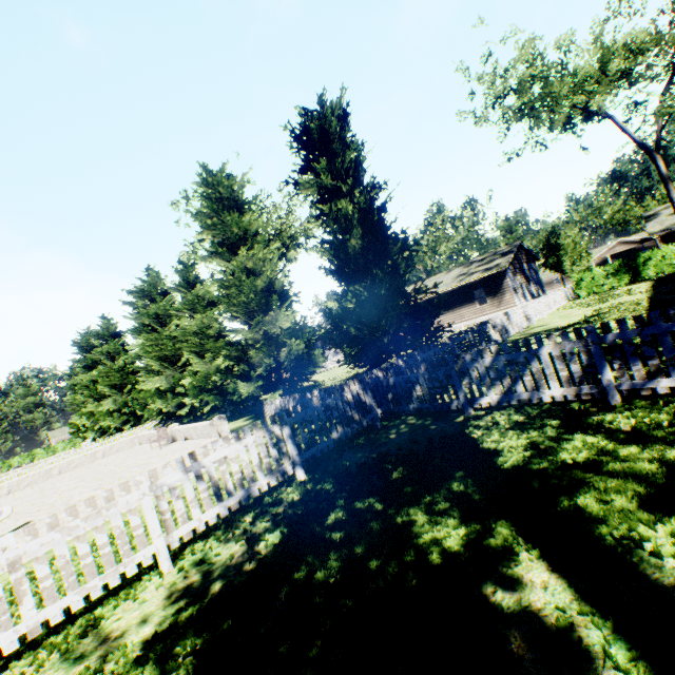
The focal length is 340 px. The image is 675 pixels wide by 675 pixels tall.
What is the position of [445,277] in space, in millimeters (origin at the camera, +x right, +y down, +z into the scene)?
(11081, -6108, 34594)

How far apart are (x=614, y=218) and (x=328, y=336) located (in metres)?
48.5

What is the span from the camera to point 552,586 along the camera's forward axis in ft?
8.74

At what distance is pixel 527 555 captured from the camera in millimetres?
3057

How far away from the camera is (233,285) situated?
1641 cm

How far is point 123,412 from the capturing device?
31.6 meters

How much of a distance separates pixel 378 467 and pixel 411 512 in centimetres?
195

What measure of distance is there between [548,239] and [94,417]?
52922 millimetres

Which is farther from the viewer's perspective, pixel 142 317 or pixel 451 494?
pixel 142 317

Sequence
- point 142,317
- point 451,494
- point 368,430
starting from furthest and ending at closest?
point 142,317 > point 368,430 > point 451,494

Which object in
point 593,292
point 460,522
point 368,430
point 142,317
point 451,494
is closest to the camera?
point 460,522

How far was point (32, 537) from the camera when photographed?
163 inches

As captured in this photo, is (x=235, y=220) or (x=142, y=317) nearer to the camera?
(x=235, y=220)

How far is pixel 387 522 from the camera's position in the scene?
4164 mm

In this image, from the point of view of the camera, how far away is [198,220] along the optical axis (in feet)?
52.8

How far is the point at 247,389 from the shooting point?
16.5 m

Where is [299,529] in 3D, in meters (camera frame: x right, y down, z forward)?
(-0.56, 2.78, 4.88)

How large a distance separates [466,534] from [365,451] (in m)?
3.87

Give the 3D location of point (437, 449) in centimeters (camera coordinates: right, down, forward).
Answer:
(180, 203, 609)

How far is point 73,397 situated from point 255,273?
152 feet

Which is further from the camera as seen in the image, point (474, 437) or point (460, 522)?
point (474, 437)

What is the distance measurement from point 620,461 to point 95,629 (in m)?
6.59

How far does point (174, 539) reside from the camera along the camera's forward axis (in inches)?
201
